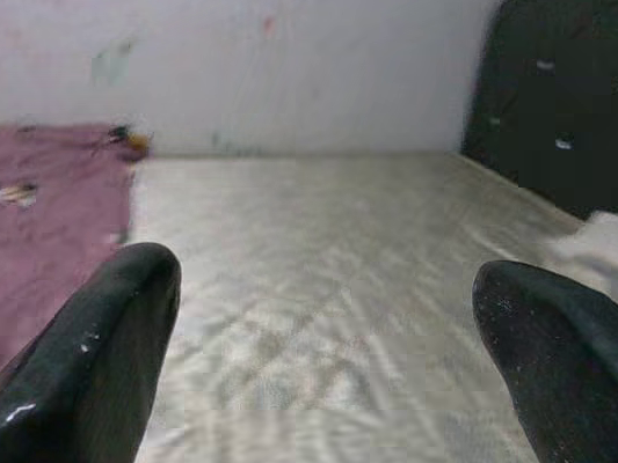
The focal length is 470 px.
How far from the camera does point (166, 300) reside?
94 millimetres

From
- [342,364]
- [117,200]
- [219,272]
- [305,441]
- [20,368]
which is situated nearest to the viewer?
[20,368]

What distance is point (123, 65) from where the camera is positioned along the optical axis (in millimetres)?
1250

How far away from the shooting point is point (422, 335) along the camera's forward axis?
74.1 cm

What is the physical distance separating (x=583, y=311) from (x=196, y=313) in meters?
0.714

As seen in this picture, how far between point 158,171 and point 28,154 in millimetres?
310

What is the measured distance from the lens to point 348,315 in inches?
30.24

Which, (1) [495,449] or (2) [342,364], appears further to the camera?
(2) [342,364]

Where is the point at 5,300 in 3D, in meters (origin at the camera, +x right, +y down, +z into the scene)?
(-0.457, 0.104, 0.696)

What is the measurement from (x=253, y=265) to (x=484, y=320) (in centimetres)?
79.7

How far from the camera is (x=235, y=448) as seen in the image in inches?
20.79

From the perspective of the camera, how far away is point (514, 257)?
999mm

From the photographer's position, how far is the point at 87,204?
993 mm

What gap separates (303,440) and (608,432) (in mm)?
532

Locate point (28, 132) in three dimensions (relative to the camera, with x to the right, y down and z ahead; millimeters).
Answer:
(-727, -257, 1209)

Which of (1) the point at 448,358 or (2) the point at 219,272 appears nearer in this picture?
(1) the point at 448,358

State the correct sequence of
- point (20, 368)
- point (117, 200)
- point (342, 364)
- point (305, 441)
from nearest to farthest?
point (20, 368) < point (305, 441) < point (342, 364) < point (117, 200)

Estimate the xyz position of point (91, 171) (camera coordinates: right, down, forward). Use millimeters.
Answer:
(-536, -147, 1150)

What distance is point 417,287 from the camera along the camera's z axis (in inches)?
33.91

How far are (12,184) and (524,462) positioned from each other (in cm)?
108.8

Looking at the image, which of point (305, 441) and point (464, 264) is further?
point (464, 264)

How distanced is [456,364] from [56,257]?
0.684 m

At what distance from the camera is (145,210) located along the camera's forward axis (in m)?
1.050
